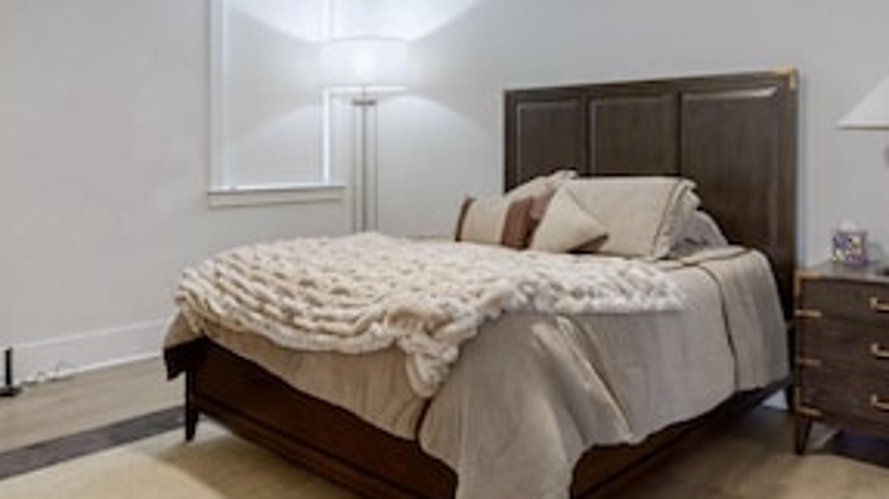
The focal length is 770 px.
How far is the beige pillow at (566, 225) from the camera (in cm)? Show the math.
Edges: (529, 235), (607, 235)
Actual size ≈ 33.5 cm
Size in pixels = 607 - 529 = 78 px
Distance from the camera = focal length * actual size / size in pixels = 770 * 33.5 / 78 = 330.7 cm
